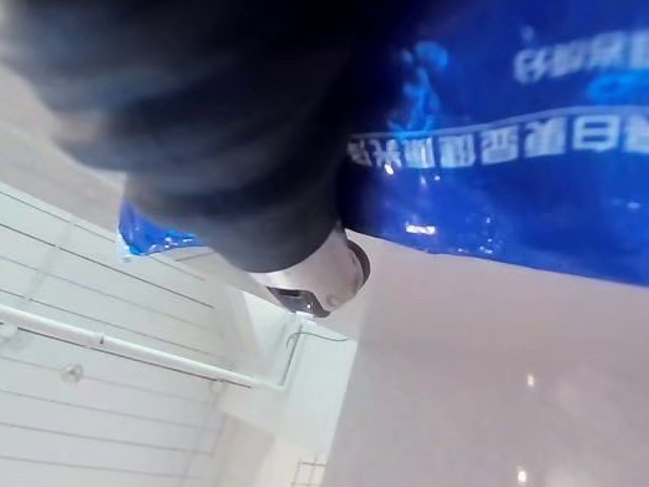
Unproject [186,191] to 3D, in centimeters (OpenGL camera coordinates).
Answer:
(-2.4, 0.9, -6.6)

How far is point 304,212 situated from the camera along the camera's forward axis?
0.241ft

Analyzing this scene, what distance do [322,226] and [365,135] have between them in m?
0.021

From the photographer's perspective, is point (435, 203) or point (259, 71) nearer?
point (259, 71)

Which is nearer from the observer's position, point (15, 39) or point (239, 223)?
point (15, 39)

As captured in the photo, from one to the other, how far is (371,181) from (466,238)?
0.075 feet

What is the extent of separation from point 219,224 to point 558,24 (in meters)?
0.061

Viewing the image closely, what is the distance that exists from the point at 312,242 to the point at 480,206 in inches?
1.38

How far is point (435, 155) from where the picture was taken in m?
0.067

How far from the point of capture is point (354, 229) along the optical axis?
0.304ft

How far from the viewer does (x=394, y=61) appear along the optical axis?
62 millimetres

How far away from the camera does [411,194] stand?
75 mm

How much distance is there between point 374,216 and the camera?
85 mm

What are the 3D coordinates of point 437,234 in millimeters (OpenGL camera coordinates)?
(24, 2, -79)

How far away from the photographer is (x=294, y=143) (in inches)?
2.45

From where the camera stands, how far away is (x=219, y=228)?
73 millimetres

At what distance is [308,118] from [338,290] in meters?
0.055

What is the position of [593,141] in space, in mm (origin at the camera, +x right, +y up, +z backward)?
(39, 15, -54)

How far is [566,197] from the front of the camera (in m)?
0.061

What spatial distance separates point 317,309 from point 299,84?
0.068 m
